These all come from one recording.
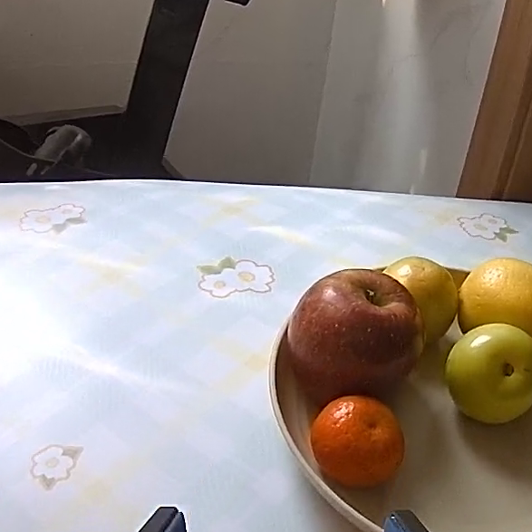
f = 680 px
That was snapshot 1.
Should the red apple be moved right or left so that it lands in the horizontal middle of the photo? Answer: left
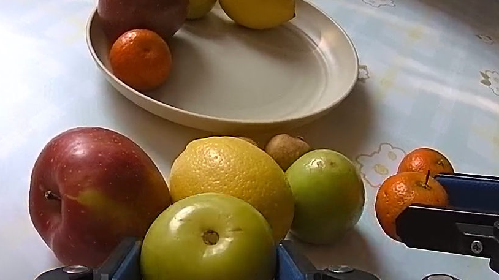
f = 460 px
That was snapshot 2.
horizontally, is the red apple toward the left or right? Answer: left
